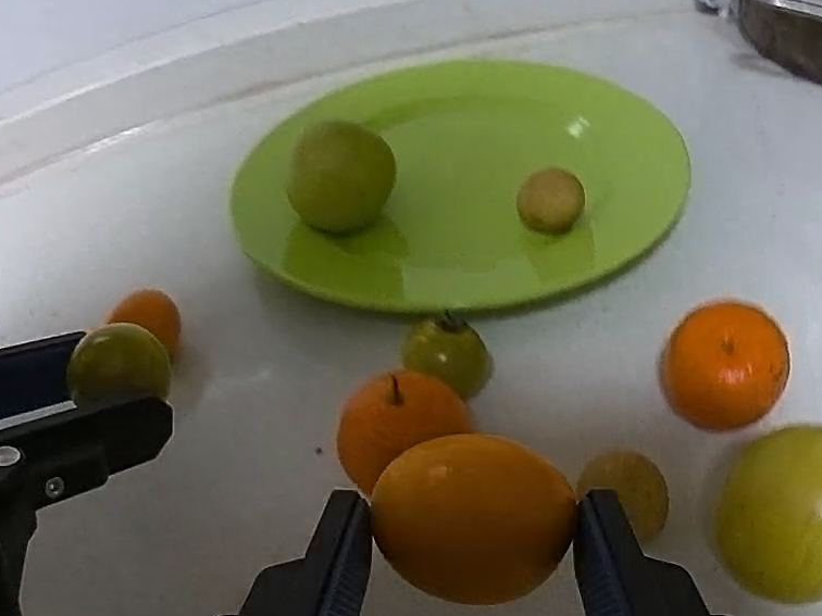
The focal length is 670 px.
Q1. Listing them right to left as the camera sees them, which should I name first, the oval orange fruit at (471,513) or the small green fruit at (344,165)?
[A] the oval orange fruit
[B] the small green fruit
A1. [A]

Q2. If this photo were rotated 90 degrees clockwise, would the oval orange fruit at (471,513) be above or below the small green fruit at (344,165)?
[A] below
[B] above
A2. [A]

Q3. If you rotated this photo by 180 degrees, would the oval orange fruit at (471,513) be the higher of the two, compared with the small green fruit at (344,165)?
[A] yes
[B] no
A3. [A]

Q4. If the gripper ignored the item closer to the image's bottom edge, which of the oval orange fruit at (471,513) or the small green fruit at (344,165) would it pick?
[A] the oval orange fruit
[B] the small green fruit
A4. [B]

